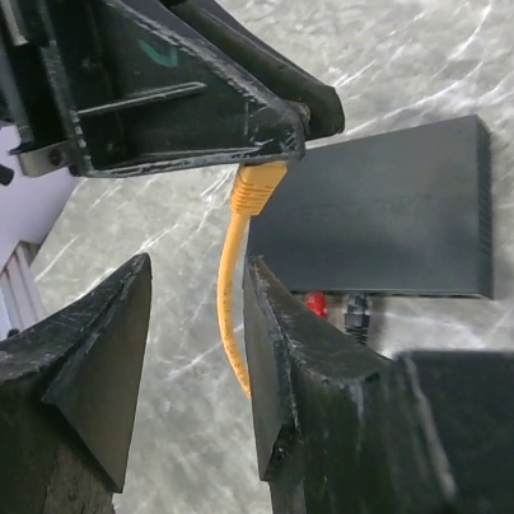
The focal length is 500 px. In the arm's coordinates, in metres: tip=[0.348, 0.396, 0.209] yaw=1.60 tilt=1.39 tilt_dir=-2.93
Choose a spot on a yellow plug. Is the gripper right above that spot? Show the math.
Yellow plug: pixel (256, 182)
Going straight down, the gripper lands at: (456, 348)
Offset right in the picture ≈ 0.013 m, after correcting for the viewing angle (in raw pixels, the point is left of the landing spot)
Offset up in the picture ≈ 0.030 m
Picture right, in the arm's axes = (cos(yaw), sin(yaw)) = (cos(1.60), sin(1.60)) = (-0.029, 1.000)
Picture up, in the arm's axes = (-sin(yaw), cos(yaw)) = (-1.000, -0.029)
Move = offset right * picture right + offset up * picture up = 0.013 * (-0.029, 1.000) + 0.030 * (-1.000, -0.029) = (-0.030, 0.012) m
New position = tip + move = (0.348, 0.396) + (-0.030, 0.012) = (0.318, 0.408) m
Length of the move = sqrt((-0.030)^2 + 0.012^2) = 0.032 m
Lined up (within 0.02 m)? 0.032 >= 0.02, so no
